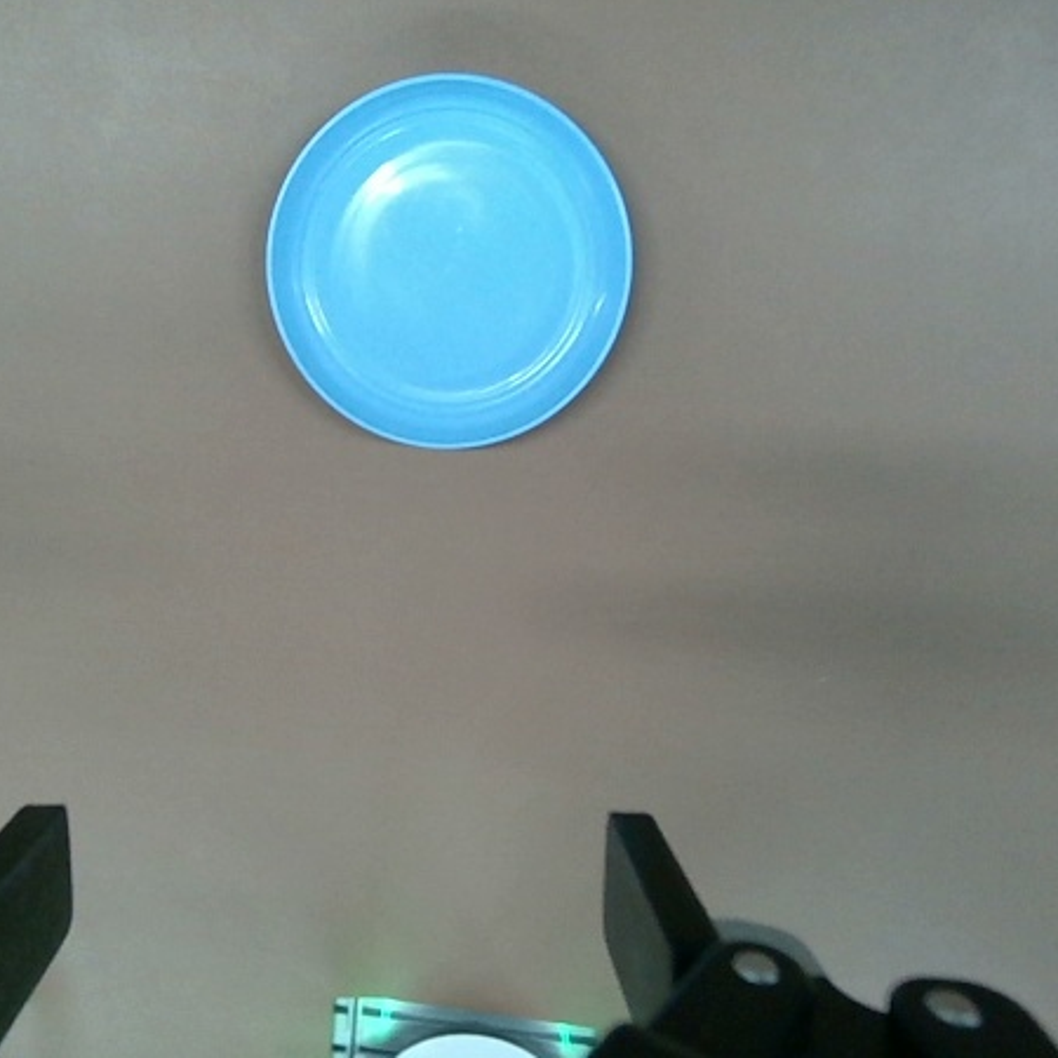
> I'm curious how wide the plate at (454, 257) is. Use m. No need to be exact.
about 0.20 m
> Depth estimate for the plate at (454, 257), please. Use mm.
about 508 mm
